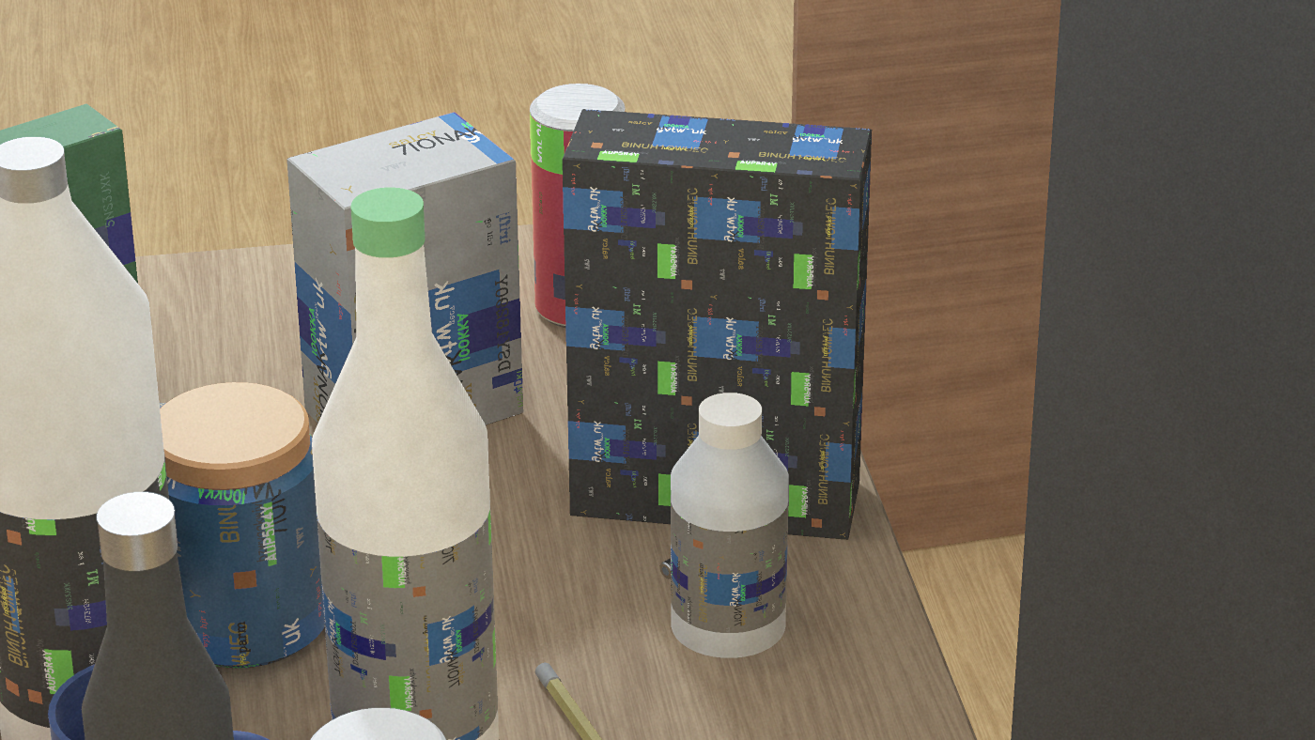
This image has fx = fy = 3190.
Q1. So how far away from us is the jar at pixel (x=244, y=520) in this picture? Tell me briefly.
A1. The estimated depth of the jar at pixel (x=244, y=520) from the camera is 1.50 m.

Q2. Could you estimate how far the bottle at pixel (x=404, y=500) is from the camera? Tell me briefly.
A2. The depth of the bottle at pixel (x=404, y=500) is 1.35 m.

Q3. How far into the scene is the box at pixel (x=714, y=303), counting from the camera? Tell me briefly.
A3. The box at pixel (x=714, y=303) lies at roughly 1.58 m from the camera.

